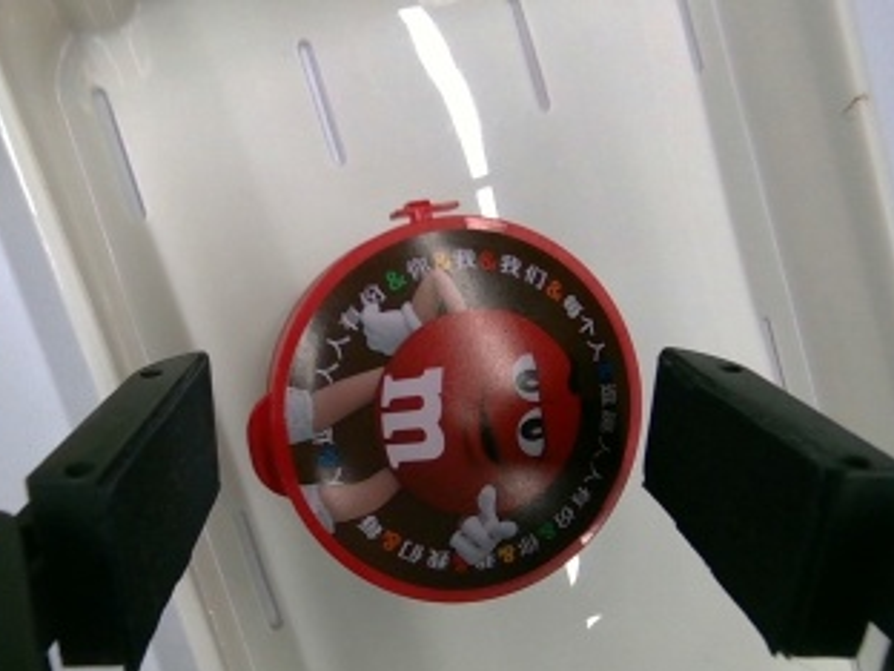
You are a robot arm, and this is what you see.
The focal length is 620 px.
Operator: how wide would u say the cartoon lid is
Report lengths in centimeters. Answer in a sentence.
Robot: To fit around the cartoon lid, the fingers should spread 6.3 centimetres.
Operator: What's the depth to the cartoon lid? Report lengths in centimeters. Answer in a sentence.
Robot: Seen from the camera, the cartoon lid lies at a depth of 10.0 centimetres.
